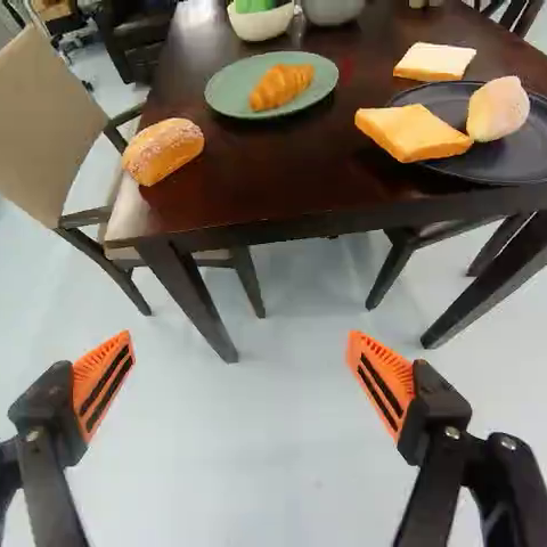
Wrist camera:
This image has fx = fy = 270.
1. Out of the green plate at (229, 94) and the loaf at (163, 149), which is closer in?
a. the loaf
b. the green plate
a.
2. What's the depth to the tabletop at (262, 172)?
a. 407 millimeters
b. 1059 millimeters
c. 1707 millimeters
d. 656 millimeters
a.
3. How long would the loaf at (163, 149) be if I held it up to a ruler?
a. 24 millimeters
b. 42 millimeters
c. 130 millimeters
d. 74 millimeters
c.
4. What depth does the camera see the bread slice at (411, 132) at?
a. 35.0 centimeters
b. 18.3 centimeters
a.
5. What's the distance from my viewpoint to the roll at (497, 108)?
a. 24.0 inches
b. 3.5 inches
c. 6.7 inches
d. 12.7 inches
d.
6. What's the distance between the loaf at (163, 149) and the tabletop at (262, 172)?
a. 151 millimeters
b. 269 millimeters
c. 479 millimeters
a.
